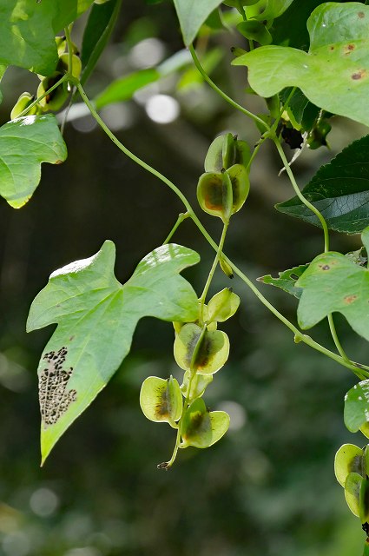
I want the one farther from the camera, the surface at (x=104, y=16) or the green fruit at (x=200, y=349). Answer: surface at (x=104, y=16)
What's the distance to the yellow-green fruit at (x=53, y=95) from the camera position, in centimetres? Round it. Number only. Answer: 53
Please report the distance between the lens and the green leaf at (x=100, y=325). I need it in centimetres. Round it. Number only. Answer: 45
How far is the green stem at (x=326, y=238) from me, looking through this camera, in centimetres? Round it. Number only. Answer: 49
How far away from the viewer does the surface at (x=366, y=23) sit, in centimetres? Round it. Number only. Answer: 45
